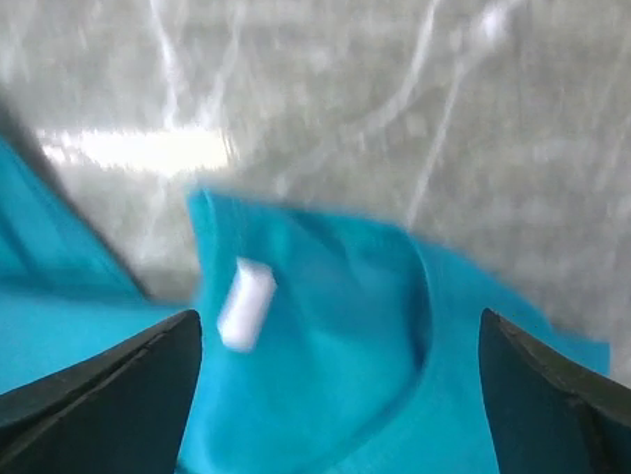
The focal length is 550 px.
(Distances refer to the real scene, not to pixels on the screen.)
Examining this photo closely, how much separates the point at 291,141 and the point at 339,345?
9.0 centimetres

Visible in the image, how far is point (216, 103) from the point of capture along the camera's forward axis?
0.242 metres

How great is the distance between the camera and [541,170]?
243mm

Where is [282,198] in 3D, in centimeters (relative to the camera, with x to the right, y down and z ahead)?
(-1.4, -1.7, 24.5)

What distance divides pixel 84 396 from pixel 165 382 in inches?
1.35

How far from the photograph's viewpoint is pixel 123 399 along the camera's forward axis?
103 mm

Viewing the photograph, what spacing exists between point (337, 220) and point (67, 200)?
0.385 feet

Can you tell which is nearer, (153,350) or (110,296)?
(153,350)

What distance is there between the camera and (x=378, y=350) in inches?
8.66

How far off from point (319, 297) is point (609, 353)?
0.144 metres

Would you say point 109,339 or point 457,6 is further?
point 457,6

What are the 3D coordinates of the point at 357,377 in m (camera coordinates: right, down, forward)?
(0.017, 0.057, 0.220)

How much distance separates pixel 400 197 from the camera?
0.245 metres

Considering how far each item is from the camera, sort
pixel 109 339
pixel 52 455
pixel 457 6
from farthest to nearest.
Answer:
1. pixel 457 6
2. pixel 109 339
3. pixel 52 455

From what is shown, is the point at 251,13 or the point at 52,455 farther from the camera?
the point at 251,13

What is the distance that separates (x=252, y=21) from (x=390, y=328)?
14.2cm

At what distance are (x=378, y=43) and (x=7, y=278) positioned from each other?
0.183 meters

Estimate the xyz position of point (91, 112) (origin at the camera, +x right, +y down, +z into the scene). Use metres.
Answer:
(-0.095, -0.053, 0.243)

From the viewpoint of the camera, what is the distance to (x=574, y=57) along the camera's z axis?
23.9cm

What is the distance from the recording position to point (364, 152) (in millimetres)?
243

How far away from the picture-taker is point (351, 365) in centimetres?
22.0

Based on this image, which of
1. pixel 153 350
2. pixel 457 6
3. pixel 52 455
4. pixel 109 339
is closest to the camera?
pixel 52 455

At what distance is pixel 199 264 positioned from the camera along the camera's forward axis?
245 mm
